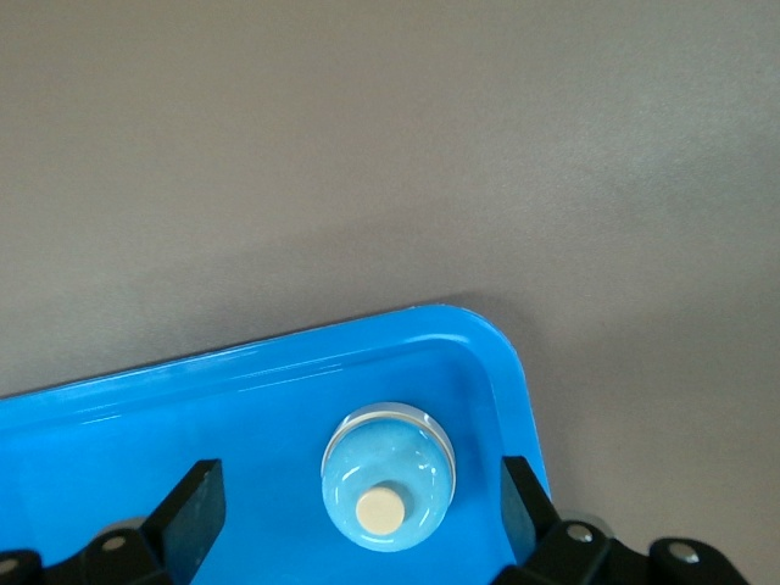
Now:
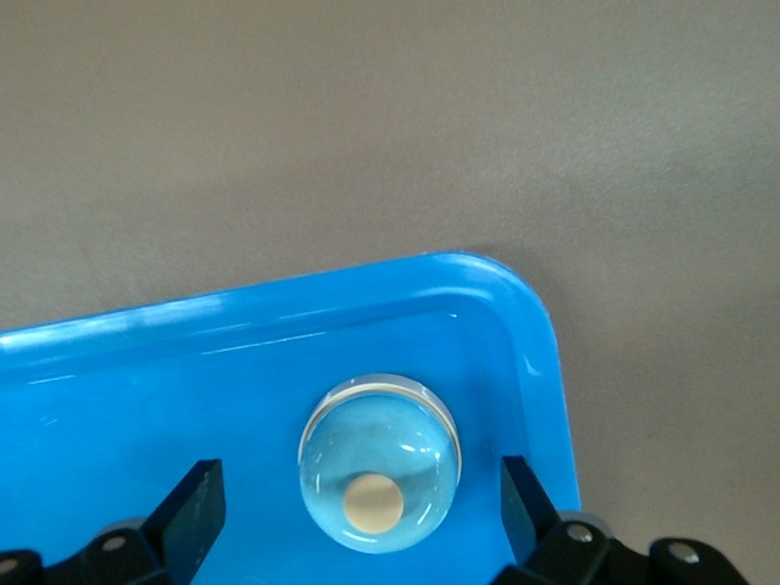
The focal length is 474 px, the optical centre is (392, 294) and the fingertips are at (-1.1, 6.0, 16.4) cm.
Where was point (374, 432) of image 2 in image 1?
[381, 452]
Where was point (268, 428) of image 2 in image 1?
[296, 449]
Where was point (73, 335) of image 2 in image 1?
[125, 384]
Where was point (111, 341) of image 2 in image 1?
[160, 387]
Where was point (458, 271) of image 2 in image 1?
[441, 321]
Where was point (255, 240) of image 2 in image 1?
[279, 296]
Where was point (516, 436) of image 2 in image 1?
[497, 451]
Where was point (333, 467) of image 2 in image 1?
[348, 481]
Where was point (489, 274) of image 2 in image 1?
[466, 323]
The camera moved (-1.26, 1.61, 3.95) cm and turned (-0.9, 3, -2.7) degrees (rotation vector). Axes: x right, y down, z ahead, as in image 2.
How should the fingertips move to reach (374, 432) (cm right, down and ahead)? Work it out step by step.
Same point in image 1: (381, 452)
Lens distortion: small
Without the rotation = (381, 452) rotated by (0.9, -3, 2.7) degrees = (349, 443)
Disparity in x = 349 − 374 = -25 px
Pixels from centre = 349 − 392 = -43 px
Depth = (focal length × move right − pixels from centre × move ahead) ÷ disparity = (474 × (-1.26) − (-43) × 3.95) ÷ (-25) = (-597.24 − (-169.85)) ÷ (-25) = -427.39 ÷ (-25) = 17.1 cm
Right of the camera = (x − centre x) × depth ÷ focal length = (374 − 392) × 17.1 ÷ 474 = -0.6 cm
Down from the camera = (y − centre y) × depth ÷ focal length = (432 − 294) × 17.1 ÷ 474 = 5.0 cm
From the fingertips = (right, down, depth) − fingertips = (-0.6, 5.0, 17.1) − (-1.1, 6.0, 16.4) = (0.5, -1.0, 0.7) cm
Between the fingers? maybe
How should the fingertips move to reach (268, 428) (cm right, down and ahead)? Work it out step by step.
Same point in image 1: (296, 449)
Lens distortion: small
Without the rotation = (296, 449) rotated by (0.9, -3, 2.7) degrees = (263, 437)
Disparity in y = 437 − 428 = 9 px, too small to triangulate
Depth by eye ≈ 19.6 cm
Right of the camera = (x − centre x) × depth ÷ focal length = (268 − 392) × 19.6 ÷ 474 = -5.1 cm
Down from the camera = (y − centre y) × depth ÷ focal length = (428 − 294) × 19.6 ÷ 474 = 5.5 cm
From the fingertips = (right, down, depth) − fingertips = (-5.1, 5.5, 19.6) − (-1.1, 6.0, 16.4) = (-4.0, -0.5, 3.2) cm
Between the fingers? no
